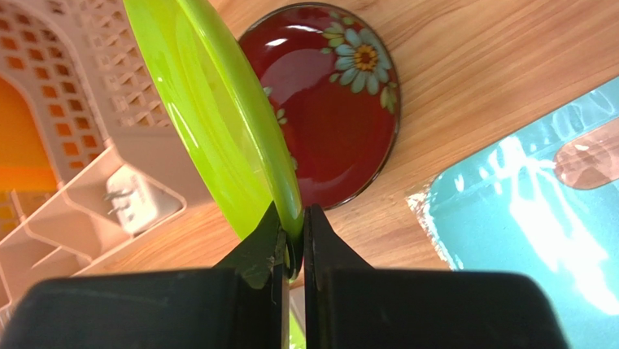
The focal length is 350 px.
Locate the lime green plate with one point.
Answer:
(201, 98)

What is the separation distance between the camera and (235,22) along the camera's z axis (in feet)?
1.004

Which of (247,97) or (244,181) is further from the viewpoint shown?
(244,181)

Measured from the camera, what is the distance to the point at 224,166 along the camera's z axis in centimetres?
19.3

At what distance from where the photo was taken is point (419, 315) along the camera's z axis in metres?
0.032

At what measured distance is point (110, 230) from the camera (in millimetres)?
376

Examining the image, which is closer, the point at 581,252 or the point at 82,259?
the point at 581,252

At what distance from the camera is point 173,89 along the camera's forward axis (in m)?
0.186

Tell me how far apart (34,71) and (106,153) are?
5.55 inches

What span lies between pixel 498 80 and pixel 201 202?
25.2 cm

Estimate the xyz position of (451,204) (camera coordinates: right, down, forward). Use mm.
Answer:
(98, 21, 246)

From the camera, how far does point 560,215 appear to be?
0.219 meters

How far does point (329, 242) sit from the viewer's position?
0.324ft

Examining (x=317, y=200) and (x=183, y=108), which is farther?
(x=317, y=200)

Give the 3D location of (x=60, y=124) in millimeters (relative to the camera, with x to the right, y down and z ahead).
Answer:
(-236, -47, 321)

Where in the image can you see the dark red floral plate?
(331, 122)

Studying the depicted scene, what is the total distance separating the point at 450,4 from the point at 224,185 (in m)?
0.188

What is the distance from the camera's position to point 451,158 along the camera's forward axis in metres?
0.243

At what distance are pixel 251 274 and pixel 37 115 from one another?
337 millimetres
